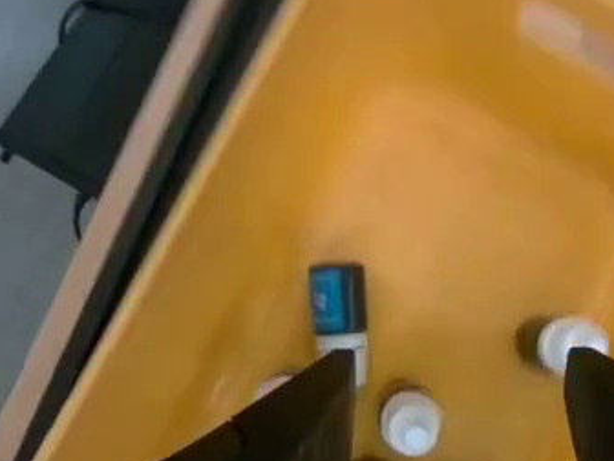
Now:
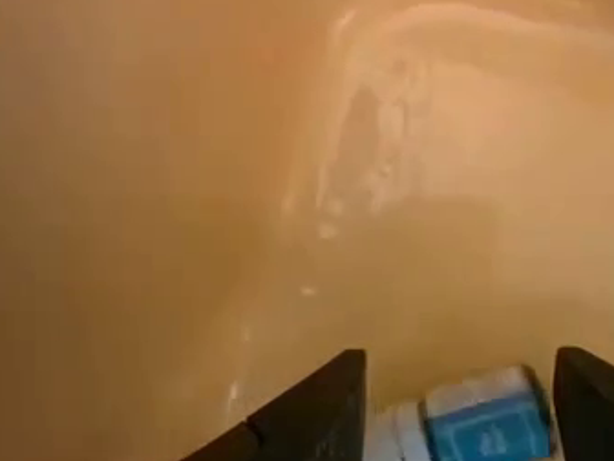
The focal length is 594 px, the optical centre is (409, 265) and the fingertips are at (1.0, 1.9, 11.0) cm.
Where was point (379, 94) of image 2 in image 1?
[378, 154]
